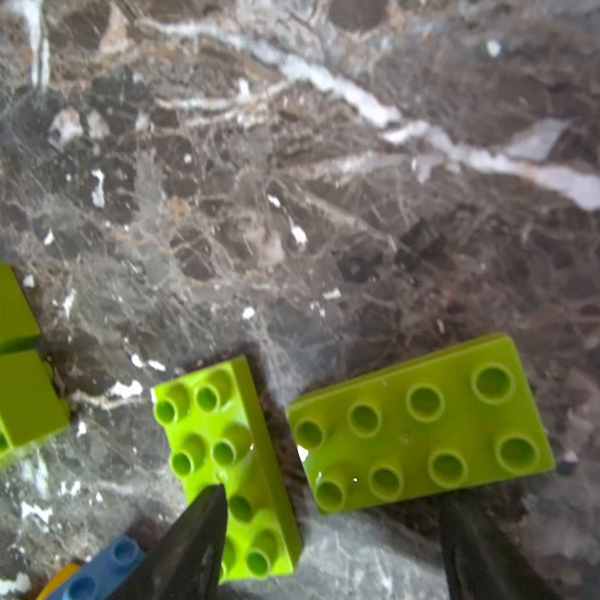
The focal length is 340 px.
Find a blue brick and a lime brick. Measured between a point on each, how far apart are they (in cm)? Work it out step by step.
Blue brick: pixel (98, 578), depth ≈ 11.5 cm
Lime brick: pixel (432, 426), depth ≈ 8.3 cm
Offset across the image ≈ 12.0 cm
Depth offset = 11.5 − 8.3 = 3.2 cm
Total distance = √(offset across the image² + depth offset²) = √(12.0² + 3.2²) = 12.4 cm
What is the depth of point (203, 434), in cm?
10.8
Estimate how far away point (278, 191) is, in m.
0.104
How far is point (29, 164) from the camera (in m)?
0.132
